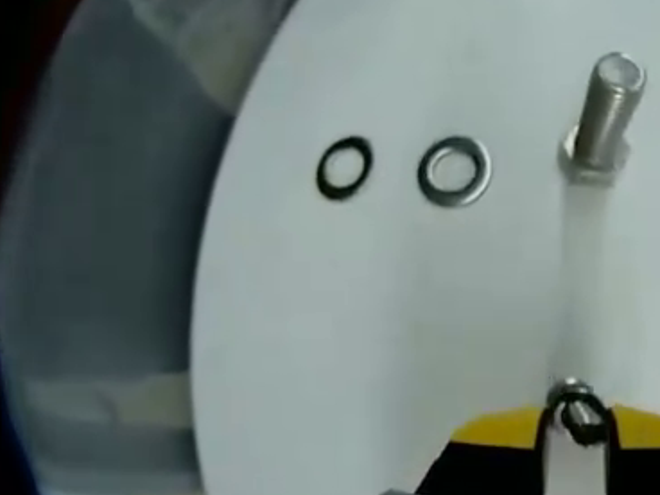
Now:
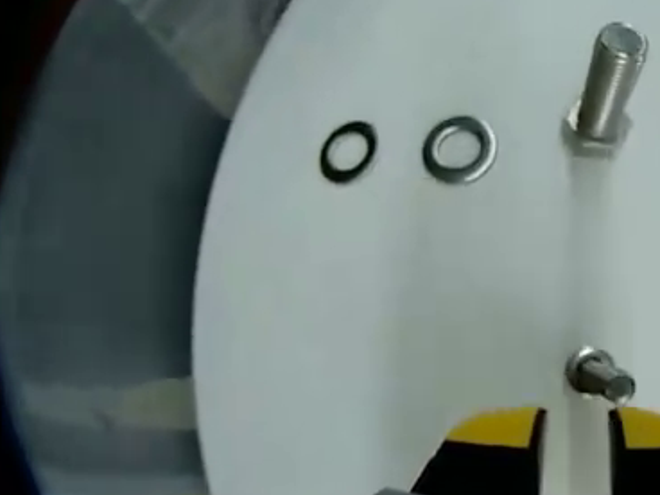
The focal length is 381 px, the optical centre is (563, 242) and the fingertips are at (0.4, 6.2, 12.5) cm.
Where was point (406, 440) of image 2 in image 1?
[404, 446]
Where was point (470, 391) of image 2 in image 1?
[464, 405]
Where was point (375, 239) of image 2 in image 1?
[369, 258]
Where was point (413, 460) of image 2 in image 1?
[415, 462]
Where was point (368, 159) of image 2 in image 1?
[364, 177]
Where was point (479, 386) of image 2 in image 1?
[472, 400]
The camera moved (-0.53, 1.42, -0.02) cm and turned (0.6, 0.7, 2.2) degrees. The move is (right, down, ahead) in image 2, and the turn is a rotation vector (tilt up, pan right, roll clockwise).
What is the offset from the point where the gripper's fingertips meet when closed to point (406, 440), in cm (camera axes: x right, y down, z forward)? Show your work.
Same point in image 1: (404, 446)
Lens distortion: too large to triangulate
Depth by eye ≈ 14.0 cm
Right of the camera ≈ -6.9 cm
Down from the camera ≈ 8.7 cm
From the fingertips = (right, down, depth) − fingertips = (-6.9, 8.7, 14.0) − (0.4, 6.2, 12.5) = (-7.3, 2.5, 1.5) cm
Would the fingertips close on that exact spot? no
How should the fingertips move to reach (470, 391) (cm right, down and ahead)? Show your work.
Same point in image 1: (464, 405)
Lens distortion: too large to triangulate
Depth by eye ≈ 14.8 cm
Right of the camera ≈ -3.9 cm
Down from the camera ≈ 6.3 cm
From the fingertips = (right, down, depth) − fingertips = (-3.9, 6.3, 14.8) − (0.4, 6.2, 12.5) = (-4.3, 0.1, 2.3) cm
Would the fingertips close on that exact spot? no
